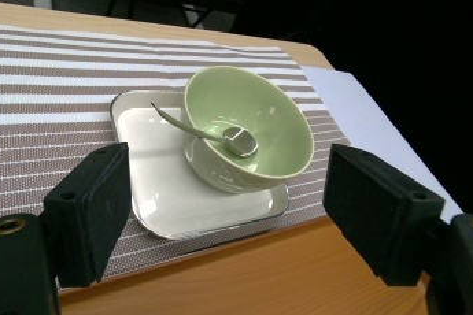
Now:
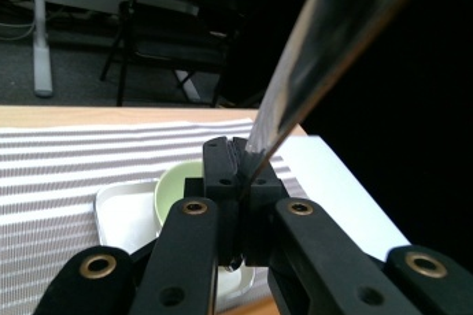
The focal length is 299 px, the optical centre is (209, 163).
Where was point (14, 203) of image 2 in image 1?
[19, 103]
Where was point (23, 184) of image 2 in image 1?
[30, 84]
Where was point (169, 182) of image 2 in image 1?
[198, 87]
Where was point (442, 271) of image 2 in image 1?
on the gripper
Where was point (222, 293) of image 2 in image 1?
[254, 215]
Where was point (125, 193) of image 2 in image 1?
[146, 104]
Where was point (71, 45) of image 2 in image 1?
out of view
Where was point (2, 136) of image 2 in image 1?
[2, 33]
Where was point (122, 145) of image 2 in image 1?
[140, 57]
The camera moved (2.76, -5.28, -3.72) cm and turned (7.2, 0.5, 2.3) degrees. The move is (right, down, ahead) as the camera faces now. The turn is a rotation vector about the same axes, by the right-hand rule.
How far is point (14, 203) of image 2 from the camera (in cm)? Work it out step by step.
Same point in image 1: (19, 103)
Lens distortion: small
Corrected for the turn = (19, 103) rotated by (-7.2, -0.5, -2.3) degrees = (17, 149)
Parallax in y = 149 - 203 = -54 px
Pixels from centre = 149 - 163 = -14 px
Depth = (focal length * move down - pixels from centre * move ahead) / parallax = (299 * (-5.28) - (-14) * (-3.72)) / (-54) = (-1578.72 - 52.08) / (-54) = -1630.8 / (-54) = 30.2 cm
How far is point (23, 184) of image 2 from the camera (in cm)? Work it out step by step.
Same point in image 1: (30, 84)
Lens distortion: small
Corrected for the turn = (30, 84) rotated by (-7.2, -0.5, -2.3) degrees = (28, 130)
Parallax in y = 130 - 184 = -54 px
Pixels from centre = 130 - 163 = -33 px
Depth = (focal length * move down - pixels from centre * move ahead) / parallax = (299 * (-5.28) - (-33) * (-3.72)) / (-54) = (-1578.72 - 122.76) / (-54) = -1701.48 / (-54) = 31.5 cm
